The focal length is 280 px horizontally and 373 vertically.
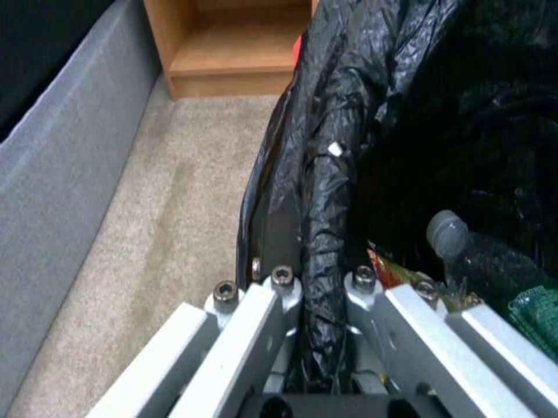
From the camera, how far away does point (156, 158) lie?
26.21 inches

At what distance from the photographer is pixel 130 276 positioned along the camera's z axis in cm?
50.6

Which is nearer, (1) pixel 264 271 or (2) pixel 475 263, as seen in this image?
(1) pixel 264 271

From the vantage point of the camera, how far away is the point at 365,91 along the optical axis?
0.120 m

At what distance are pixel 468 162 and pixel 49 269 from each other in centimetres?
57.6

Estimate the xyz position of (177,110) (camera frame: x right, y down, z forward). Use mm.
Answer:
(-274, -200, 762)

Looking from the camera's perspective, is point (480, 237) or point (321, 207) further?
point (480, 237)

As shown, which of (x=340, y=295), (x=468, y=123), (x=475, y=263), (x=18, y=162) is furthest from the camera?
(x=18, y=162)

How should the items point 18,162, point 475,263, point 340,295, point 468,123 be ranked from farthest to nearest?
1. point 18,162
2. point 475,263
3. point 468,123
4. point 340,295

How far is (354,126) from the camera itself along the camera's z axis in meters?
0.115

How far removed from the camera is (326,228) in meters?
0.101

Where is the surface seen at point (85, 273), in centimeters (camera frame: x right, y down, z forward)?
(-35.2, 8.6, 51.2)

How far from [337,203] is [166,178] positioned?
0.594 meters

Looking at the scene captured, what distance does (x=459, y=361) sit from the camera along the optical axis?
0.064 metres

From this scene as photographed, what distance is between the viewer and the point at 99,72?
581 millimetres

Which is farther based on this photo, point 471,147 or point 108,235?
point 108,235

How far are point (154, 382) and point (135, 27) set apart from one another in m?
0.830

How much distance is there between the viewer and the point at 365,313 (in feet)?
0.302

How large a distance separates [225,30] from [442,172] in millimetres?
779

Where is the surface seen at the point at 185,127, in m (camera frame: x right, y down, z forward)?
(-0.239, -0.157, 0.721)

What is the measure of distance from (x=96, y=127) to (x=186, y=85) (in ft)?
0.882

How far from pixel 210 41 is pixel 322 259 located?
2.740 feet

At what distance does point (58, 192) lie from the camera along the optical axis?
0.471 meters
